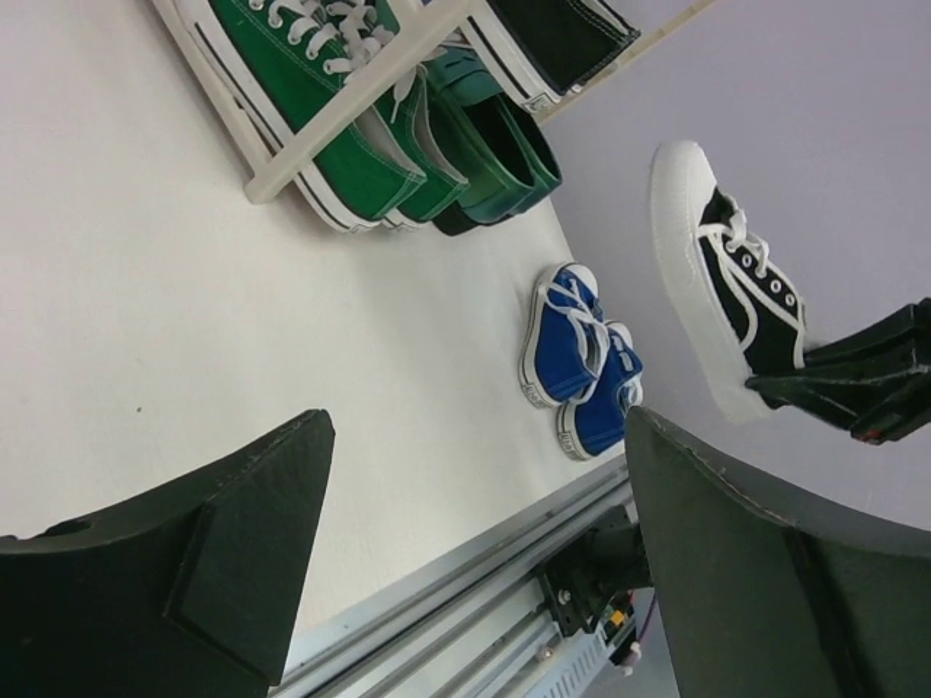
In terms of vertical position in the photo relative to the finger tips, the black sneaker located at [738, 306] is further up.
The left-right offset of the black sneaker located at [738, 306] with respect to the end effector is 19.3 cm to the right.
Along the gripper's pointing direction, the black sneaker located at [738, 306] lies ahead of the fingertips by 21.5 cm.
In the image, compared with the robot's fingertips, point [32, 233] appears higher.
